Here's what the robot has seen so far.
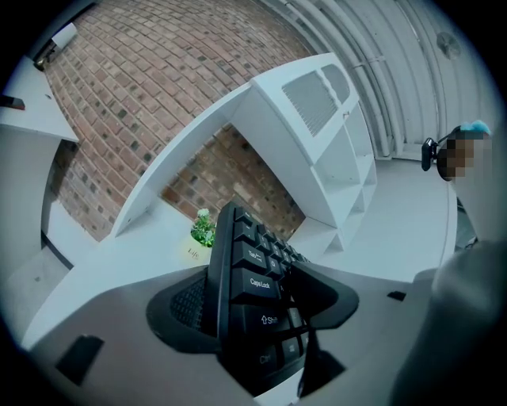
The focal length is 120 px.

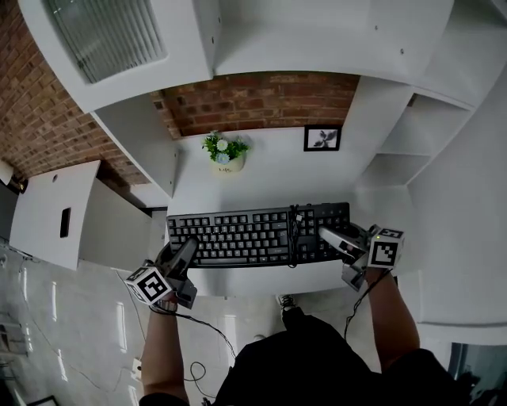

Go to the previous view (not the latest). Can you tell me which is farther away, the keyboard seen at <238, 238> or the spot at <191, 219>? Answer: The spot at <191, 219>.
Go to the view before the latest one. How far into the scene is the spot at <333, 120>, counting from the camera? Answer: 13.7 inches.
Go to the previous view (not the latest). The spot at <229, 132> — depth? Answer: 20.2 inches.
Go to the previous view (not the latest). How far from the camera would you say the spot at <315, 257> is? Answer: 20.9 inches.
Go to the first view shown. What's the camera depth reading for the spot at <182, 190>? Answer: 19.4 inches.
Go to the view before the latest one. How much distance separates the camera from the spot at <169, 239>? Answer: 14.7 inches.
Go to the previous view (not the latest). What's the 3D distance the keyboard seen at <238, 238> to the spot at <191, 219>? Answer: 20.3 inches.
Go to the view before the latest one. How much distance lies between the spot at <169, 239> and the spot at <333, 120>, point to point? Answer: 29.6 inches.
